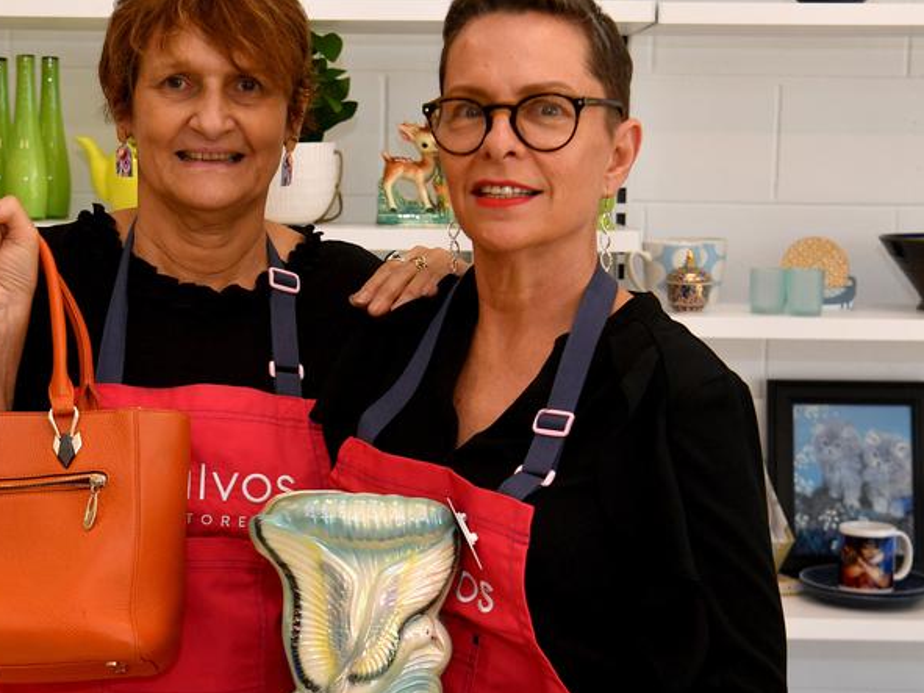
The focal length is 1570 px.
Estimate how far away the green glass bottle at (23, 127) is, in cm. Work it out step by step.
Opposite edges: (31, 55), (30, 219)
Real size ~ 24.9 cm
Size in the image = sqrt((31 - 30)**2 + (219 - 55)**2) = 164 px
Depth = focal length * real size / size in the image = 1570 * 24.9 / 164 = 238.4 cm
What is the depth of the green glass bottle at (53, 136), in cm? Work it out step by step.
Opposite edges: (48, 56), (60, 219)
Real size ~ 25.2 cm
Size in the image = sqrt((60 - 48)**2 + (219 - 56)**2) = 163 px
Depth = focal length * real size / size in the image = 1570 * 25.2 / 163 = 242.7 cm
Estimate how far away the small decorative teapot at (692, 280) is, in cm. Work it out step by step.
Opposite edges: (688, 248), (688, 313)
Real size ~ 9.8 cm
Size in the image = 313 - 248 = 65 px
Depth = focal length * real size / size in the image = 1570 * 9.8 / 65 = 236.7 cm
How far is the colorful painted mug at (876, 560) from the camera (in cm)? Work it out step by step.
Opposite edges: (839, 555), (913, 555)
Real size ~ 11.4 cm
Size in the image = 913 - 839 = 74 px
Depth = focal length * real size / size in the image = 1570 * 11.4 / 74 = 241.9 cm
